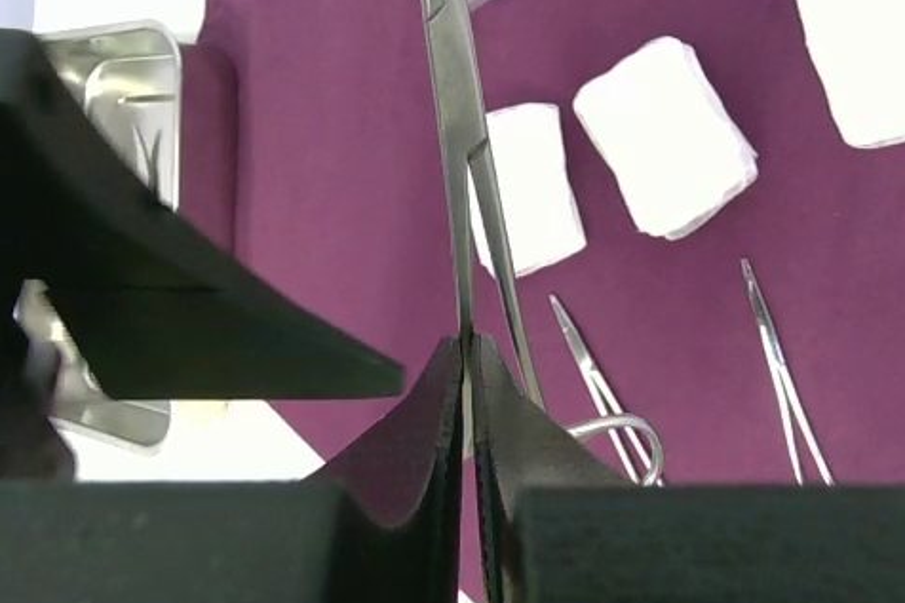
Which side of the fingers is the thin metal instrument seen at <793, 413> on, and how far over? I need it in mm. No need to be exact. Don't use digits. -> right: one hundred twenty-five millimetres
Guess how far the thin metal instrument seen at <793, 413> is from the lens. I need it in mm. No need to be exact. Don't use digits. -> two hundred eighty-four millimetres
